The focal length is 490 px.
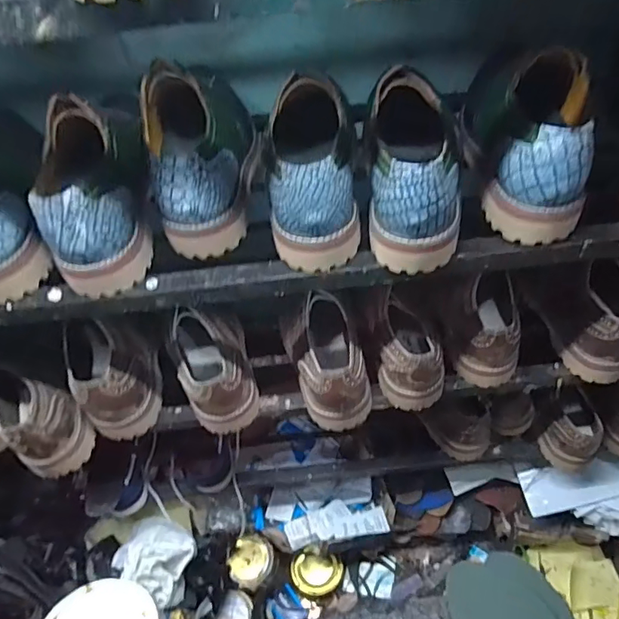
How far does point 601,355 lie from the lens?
0.566 meters

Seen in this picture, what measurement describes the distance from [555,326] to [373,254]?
1.039 ft

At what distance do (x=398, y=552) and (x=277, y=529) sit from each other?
26.1 centimetres

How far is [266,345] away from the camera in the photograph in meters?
0.750

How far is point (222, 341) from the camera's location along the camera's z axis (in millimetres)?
636

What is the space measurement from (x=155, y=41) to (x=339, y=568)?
917 mm

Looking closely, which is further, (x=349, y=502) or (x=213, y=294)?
(x=349, y=502)

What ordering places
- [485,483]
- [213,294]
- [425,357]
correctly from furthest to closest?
[485,483]
[425,357]
[213,294]

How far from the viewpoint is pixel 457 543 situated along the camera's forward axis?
91.2 centimetres

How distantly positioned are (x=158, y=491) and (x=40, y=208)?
0.598 metres

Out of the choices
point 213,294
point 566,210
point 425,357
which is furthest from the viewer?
point 425,357

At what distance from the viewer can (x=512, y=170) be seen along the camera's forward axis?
0.440m

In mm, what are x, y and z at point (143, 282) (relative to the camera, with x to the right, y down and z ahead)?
(-160, -20, 514)

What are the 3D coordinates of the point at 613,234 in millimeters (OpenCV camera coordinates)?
(299, -71, 467)

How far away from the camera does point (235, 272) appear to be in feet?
1.652

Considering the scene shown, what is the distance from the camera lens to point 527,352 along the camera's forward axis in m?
0.693

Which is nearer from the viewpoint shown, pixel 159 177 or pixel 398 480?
pixel 159 177

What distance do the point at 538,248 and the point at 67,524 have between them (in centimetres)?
90.3

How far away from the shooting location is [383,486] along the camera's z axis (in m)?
0.901

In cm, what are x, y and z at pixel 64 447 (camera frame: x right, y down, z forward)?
(-29.8, 17.5, 61.9)

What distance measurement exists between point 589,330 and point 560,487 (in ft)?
1.283

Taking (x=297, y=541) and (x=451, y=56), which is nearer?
(x=451, y=56)

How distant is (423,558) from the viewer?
919 millimetres
